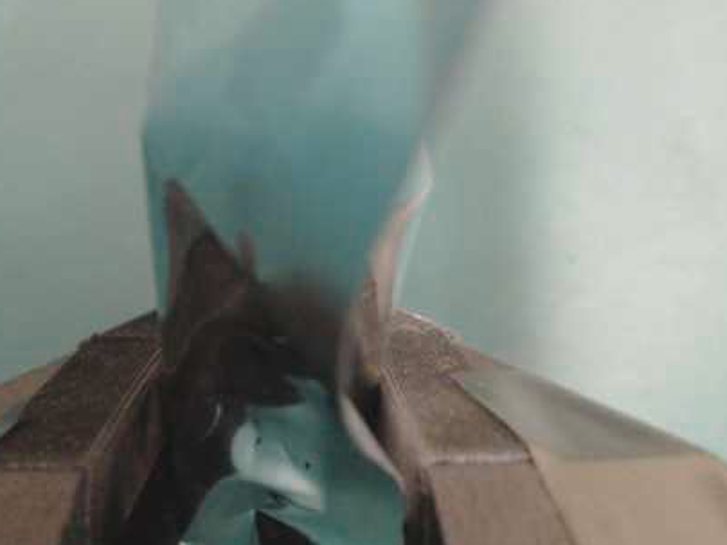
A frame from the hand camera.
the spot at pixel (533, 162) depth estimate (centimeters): 18.6
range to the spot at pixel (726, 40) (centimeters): 20.9
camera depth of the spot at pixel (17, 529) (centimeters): 7.5
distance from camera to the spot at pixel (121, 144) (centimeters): 17.4
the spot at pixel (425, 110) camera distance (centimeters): 19.1
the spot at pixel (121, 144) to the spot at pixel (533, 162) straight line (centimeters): 6.6
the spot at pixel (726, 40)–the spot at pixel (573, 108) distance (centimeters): 3.6
